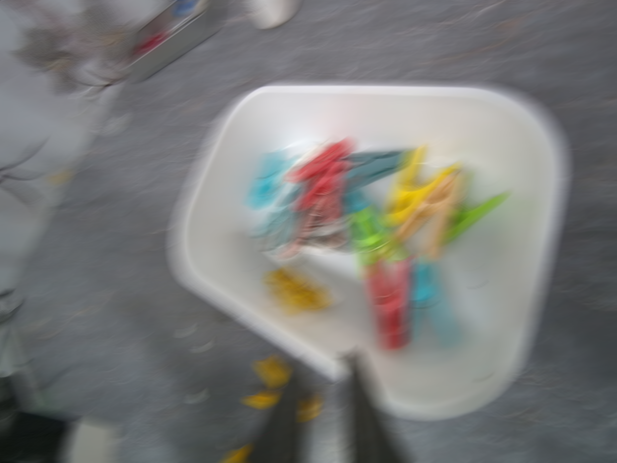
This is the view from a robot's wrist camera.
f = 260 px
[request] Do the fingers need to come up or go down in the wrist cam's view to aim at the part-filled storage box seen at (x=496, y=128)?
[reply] up
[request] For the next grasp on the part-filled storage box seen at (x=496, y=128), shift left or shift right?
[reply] right
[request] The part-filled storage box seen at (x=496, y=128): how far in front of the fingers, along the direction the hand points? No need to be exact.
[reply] about 9 cm
